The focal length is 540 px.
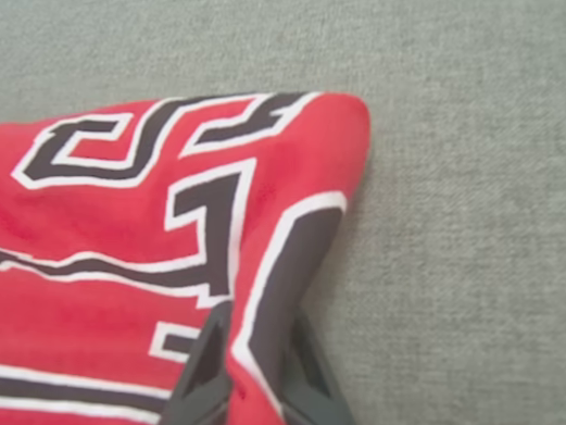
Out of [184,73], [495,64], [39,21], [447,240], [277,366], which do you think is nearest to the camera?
[277,366]

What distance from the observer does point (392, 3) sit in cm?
16.3

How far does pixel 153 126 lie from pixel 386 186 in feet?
0.180

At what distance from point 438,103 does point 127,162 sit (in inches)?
2.88

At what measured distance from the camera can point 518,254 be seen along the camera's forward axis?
9.9 centimetres

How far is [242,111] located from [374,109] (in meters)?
0.034

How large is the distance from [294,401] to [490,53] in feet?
0.336

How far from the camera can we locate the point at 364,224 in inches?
4.48

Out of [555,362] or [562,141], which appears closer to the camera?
[555,362]

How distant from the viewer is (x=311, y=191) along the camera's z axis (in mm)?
100

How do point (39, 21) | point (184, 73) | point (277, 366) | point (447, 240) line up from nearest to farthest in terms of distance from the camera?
point (277, 366) < point (447, 240) < point (184, 73) < point (39, 21)

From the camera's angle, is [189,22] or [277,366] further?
[189,22]

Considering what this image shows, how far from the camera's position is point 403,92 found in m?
0.136

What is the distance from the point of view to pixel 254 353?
78 millimetres

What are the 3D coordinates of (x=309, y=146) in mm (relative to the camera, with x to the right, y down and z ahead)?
(5, -13, 108)

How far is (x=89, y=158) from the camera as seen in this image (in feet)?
0.423

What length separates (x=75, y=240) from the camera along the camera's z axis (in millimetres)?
125

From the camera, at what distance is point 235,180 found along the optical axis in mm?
110

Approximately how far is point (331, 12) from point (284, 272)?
107mm

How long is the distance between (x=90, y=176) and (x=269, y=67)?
0.062 metres

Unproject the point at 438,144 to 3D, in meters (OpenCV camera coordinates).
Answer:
(0.034, -0.015, 0.122)

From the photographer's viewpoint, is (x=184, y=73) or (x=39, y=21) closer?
(x=184, y=73)

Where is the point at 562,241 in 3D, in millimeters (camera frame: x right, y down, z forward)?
(51, 5, 98)
